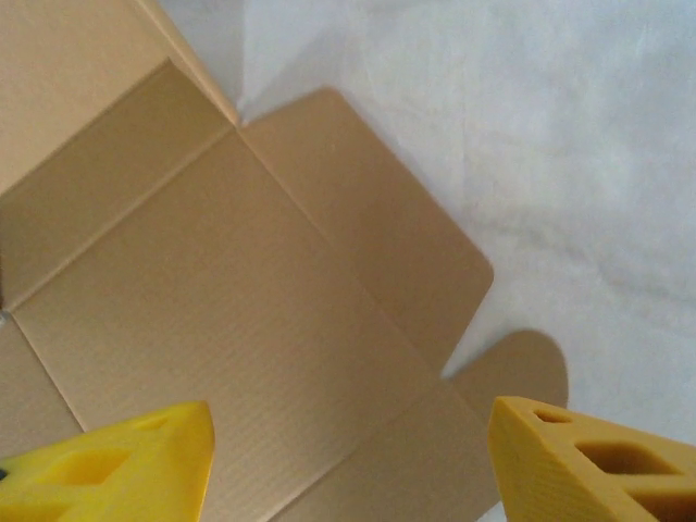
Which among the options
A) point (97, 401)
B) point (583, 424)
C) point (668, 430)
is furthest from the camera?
point (97, 401)

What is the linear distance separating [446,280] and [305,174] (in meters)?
0.081

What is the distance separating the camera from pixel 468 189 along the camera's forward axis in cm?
19.1

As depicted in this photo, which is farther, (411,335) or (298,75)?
(298,75)

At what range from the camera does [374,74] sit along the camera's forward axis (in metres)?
0.204

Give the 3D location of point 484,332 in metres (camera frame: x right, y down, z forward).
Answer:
(0.060, 0.030, 0.182)

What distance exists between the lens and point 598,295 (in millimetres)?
179

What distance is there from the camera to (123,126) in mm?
215

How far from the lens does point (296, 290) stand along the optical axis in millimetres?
193

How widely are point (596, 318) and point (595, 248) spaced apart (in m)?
0.030

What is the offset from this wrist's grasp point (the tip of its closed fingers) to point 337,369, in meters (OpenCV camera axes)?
(-0.004, 0.012, 0.094)

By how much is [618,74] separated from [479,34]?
0.213 feet

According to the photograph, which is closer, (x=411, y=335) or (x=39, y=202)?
(x=411, y=335)

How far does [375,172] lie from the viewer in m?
0.197

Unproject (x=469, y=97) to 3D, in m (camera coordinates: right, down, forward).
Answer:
(0.058, -0.076, 0.197)

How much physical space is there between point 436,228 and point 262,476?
0.132m

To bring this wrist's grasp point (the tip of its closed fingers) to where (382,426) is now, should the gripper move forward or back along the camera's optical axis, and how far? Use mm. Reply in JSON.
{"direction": "forward", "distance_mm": 88}

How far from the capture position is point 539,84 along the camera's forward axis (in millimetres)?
194

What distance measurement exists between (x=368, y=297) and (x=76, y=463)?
0.433ft

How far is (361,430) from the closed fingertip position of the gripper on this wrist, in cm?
9.7

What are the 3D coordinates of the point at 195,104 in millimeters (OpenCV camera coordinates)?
(-74, -78, 212)

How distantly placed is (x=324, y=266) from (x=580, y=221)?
0.113 metres

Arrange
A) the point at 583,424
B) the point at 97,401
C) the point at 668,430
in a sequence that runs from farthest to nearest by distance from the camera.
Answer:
1. the point at 97,401
2. the point at 668,430
3. the point at 583,424

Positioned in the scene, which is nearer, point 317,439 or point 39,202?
point 317,439

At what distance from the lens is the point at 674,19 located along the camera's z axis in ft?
0.628

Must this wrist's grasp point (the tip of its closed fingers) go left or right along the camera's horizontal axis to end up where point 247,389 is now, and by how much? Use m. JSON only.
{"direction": "left", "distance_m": 0.044}

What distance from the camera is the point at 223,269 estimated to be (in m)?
0.199
